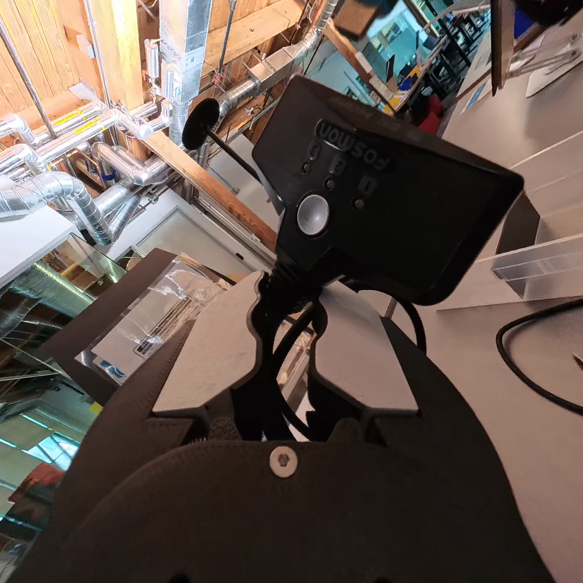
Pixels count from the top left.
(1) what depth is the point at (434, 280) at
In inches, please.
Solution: Close to 2.7in.
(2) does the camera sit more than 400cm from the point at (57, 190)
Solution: no
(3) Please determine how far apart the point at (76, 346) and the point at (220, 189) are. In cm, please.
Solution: About 295.5cm.
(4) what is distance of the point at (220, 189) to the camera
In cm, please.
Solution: That's 300.2cm.
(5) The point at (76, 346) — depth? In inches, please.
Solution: Roughly 16.6in from the viewpoint.
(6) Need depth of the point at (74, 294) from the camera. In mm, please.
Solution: Looks like 4154mm.
